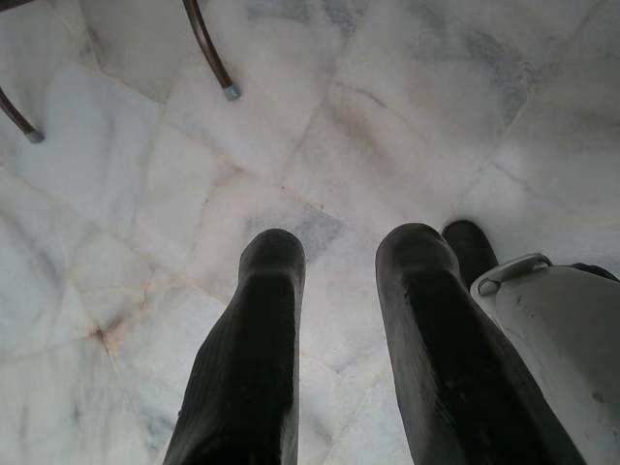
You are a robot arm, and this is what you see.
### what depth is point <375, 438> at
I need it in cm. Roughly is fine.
Approximately 66cm.

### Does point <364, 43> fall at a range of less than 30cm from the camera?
Nope.

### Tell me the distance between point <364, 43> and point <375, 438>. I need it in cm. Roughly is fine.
Approximately 64cm.

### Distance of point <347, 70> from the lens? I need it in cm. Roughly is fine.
Approximately 62cm.

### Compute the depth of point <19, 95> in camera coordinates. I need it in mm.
Approximately 796mm.

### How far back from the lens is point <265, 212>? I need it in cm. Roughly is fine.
Approximately 67cm.

